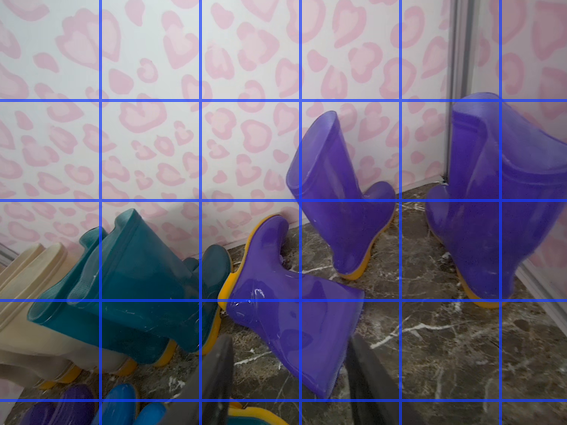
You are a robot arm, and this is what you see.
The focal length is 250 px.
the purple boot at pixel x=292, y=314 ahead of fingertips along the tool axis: 27 centimetres
